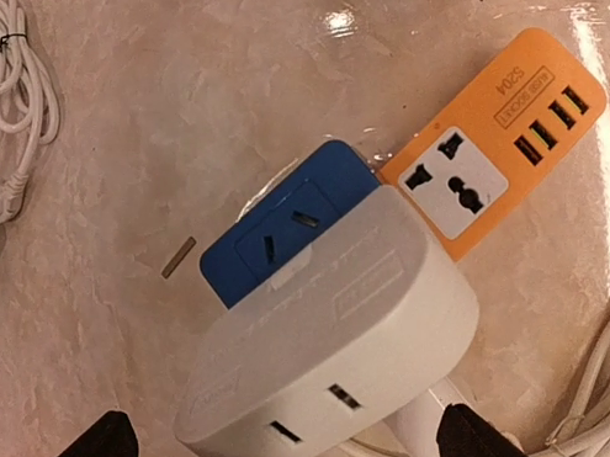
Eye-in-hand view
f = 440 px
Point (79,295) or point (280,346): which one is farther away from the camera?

I think point (79,295).

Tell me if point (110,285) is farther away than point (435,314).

yes

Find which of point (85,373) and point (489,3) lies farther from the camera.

Point (85,373) is more distant.

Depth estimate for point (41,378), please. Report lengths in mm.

It's roughly 279 mm from the lens.

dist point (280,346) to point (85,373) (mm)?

roughly 249 mm

